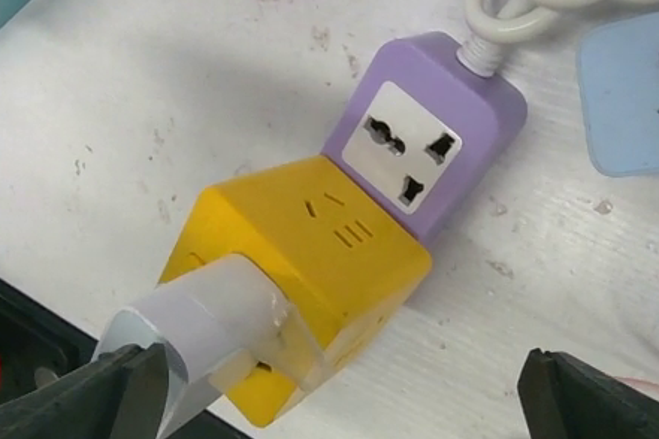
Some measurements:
> With pixel rows counted downward from the top edge, which has the smaller row number, the yellow adapter or the plug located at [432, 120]?
The plug
> To line the yellow adapter up vertically with the plug in the picture, must the yellow adapter slide to the left?
No
> If the image were flipped horizontally, which would be further left, the plug or the yellow adapter?
The plug
> Turn the image a quarter turn anticlockwise: which of the yellow adapter or the plug is then nearer the right-hand edge?
The yellow adapter
